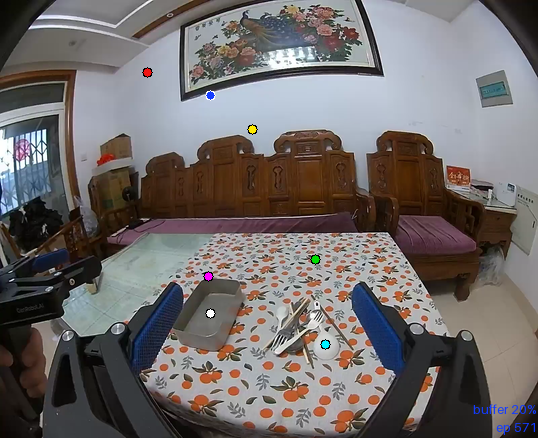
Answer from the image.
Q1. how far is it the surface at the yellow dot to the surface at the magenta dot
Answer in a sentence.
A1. The real-world distance between the surface at the yellow dot and the surface at the magenta dot is approximately 1.321 m.

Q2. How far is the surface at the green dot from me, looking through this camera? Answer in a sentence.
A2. In camera coordinates, the surface at the green dot has a depth of 0.720 m.

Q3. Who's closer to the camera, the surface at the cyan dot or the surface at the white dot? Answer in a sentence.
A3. Depth-wise, of the surface at the cyan dot and the surface at the white dot, the nearer is the surface at the cyan dot.

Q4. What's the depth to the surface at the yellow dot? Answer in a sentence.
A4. In this image, the depth of the surface at the yellow dot is roughly 1.571 m.

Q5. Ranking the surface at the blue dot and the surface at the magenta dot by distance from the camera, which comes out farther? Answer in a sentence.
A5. Checking the surface at the blue dot against the surface at the magenta dot, the farther from the camera turns out to be the surface at the blue dot.

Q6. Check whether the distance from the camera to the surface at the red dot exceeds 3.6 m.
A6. no

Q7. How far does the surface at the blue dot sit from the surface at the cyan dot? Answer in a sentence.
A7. Measured point to point, the surface at the cyan dot and the surface at the blue dot are 1.957 m apart.

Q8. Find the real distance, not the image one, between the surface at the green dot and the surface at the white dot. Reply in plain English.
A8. Straight-line distance, the surface at the green dot to the surface at the white dot: 0.407 m.

